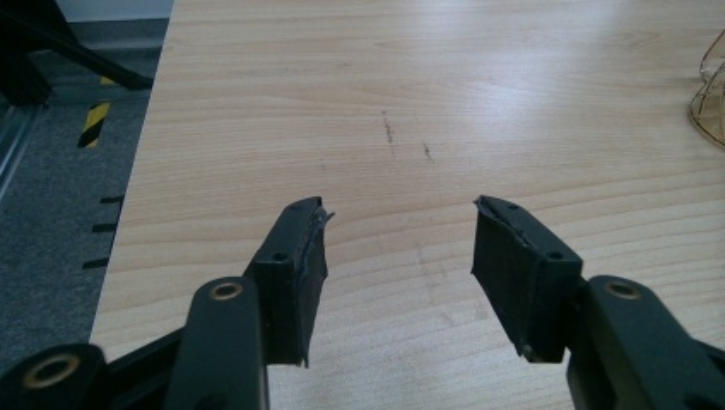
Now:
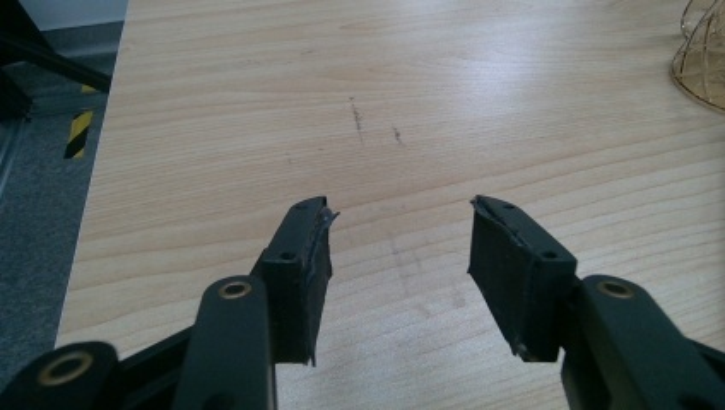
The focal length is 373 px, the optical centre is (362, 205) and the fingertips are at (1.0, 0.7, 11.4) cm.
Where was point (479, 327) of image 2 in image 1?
[501, 339]
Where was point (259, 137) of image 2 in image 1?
[294, 141]
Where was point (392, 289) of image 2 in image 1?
[418, 297]
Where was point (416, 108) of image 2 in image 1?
[445, 127]
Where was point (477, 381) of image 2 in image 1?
[497, 392]
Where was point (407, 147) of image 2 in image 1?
[436, 163]
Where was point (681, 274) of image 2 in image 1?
[695, 305]
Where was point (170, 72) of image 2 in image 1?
[211, 73]
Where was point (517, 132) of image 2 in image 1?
[540, 157]
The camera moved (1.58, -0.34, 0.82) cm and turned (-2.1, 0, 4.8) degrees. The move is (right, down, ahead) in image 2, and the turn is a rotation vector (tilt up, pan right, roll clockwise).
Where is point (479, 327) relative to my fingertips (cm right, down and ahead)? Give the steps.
Match in image 1: (501, 339)
Lens distortion: small
With the camera's turn undone = (501, 339) rotated by (2.1, 0, -4.8) degrees = (509, 312)
Parallax in x = 509 - 479 = 30 px
Pixels from centre = 509 - 362 = 147 px
Depth = (focal length * move right - pixels from centre * move ahead) / parallax = (373 * 1.58 - 147 * 0.82) / 30 = (589.34 - 120.54) / 30 = 468.8 / 30 = 15.6 cm
Right of the camera = (x - centre x) * depth / focal length = (479 - 362) * 15.6 / 373 = 4.9 cm
Down from the camera = (y - centre y) * depth / focal length = (327 - 205) * 15.6 / 373 = 5.1 cm
From the fingertips = (right, down, depth) - fingertips = (4.9, 5.1, 15.6) - (1.0, 0.7, 11.4) = (3.9, 4.4, 4.2) cm
If I closed now, would that point be between the fingertips? no
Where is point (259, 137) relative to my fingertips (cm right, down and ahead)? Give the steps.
Match in image 1: (294, 141)
Lens distortion: small
With the camera's turn undone = (294, 141) rotated by (2.1, 0, -4.8) degrees = (288, 133)
Parallax in x = 288 - 259 = 29 px
Pixels from centre = 288 - 362 = -74 px
Depth = (focal length * move right - pixels from centre * move ahead) / parallax = (373 * 1.58 - (-74) * 0.82) / 29 = (589.34 - (-60.68)) / 29 = 650.02 / 29 = 22.4 cm
Right of the camera = (x - centre x) * depth / focal length = (259 - 362) * 22.4 / 373 = -6.2 cm
Down from the camera = (y - centre y) * depth / focal length = (137 - 205) * 22.4 / 373 = -4.1 cm
From the fingertips = (right, down, depth) - fingertips = (-6.2, -4.1, 22.4) - (1.0, 0.7, 11.4) = (-7.2, -4.8, 11.0) cm
If I closed now, would that point be between the fingertips? no
